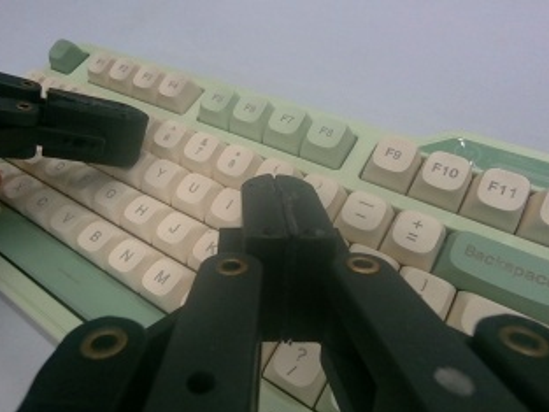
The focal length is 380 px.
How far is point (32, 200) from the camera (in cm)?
17.4
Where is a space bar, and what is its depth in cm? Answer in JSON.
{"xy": [81, 284], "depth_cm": 14.6}
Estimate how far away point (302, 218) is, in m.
0.091
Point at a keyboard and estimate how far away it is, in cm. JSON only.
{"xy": [486, 214], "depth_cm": 12.9}
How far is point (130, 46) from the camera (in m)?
0.296
